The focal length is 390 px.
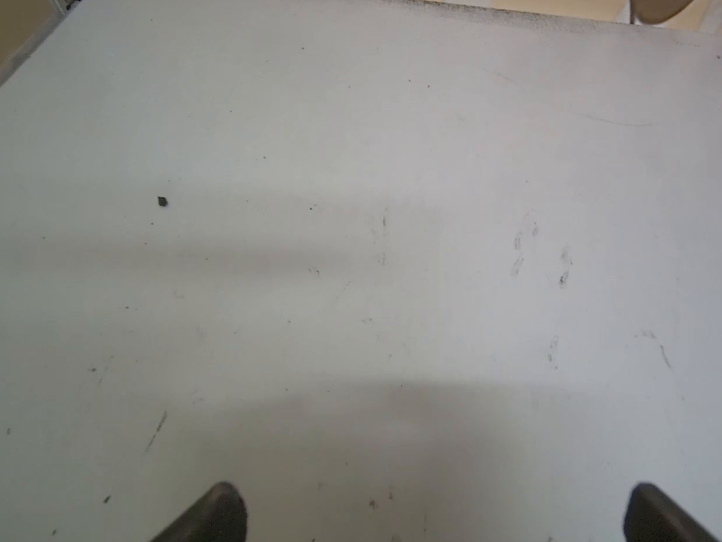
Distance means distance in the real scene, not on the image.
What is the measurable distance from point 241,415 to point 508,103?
0.802ft

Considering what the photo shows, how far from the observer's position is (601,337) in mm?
164

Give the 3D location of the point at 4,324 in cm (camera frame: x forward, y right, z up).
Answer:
(18.6, -13.8, -2.1)

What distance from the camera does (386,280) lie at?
18.8cm

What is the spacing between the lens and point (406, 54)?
298 mm

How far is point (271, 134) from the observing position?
0.248 meters

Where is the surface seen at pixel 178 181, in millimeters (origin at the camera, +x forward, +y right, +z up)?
(229, -92, 43)

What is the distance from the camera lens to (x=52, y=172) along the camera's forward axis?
234mm

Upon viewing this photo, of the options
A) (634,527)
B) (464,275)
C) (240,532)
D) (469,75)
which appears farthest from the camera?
(469,75)

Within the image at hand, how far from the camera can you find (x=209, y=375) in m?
0.168

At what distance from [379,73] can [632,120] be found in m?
0.185

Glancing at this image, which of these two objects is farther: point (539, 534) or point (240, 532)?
point (539, 534)

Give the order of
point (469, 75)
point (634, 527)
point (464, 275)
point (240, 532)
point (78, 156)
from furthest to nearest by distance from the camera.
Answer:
point (469, 75) > point (78, 156) > point (464, 275) > point (240, 532) > point (634, 527)

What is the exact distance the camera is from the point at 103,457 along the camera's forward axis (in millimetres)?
154

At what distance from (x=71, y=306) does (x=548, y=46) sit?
354mm

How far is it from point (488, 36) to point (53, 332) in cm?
33.2

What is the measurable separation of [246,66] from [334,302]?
188 millimetres

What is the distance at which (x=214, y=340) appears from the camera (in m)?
0.176

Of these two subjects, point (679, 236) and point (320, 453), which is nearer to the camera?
point (320, 453)

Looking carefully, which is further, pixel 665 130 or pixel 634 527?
pixel 665 130

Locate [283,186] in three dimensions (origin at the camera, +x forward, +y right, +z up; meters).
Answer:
(0.225, -0.039, 0.043)

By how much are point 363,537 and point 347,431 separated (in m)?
0.034

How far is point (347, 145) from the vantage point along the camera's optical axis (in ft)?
0.794
